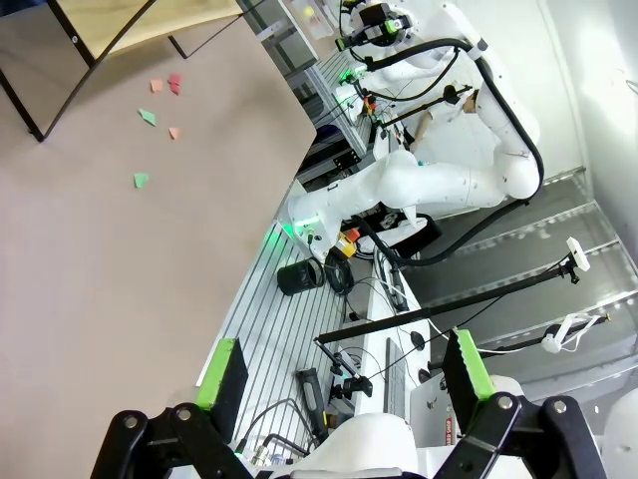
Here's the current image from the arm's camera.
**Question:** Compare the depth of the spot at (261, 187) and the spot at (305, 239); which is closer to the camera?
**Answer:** The spot at (261, 187).

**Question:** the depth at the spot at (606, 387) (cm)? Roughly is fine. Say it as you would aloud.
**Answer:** Two hundred thirteen centimetres.

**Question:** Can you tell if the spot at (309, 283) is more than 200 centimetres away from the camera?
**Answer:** No.

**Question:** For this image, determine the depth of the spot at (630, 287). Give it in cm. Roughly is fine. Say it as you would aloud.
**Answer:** Two hundred forty-one centimetres.

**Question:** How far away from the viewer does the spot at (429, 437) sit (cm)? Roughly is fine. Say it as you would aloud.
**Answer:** Ninety-nine centimetres.

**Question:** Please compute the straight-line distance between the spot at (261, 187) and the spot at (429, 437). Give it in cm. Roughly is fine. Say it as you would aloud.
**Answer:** Eighty-nine centimetres.

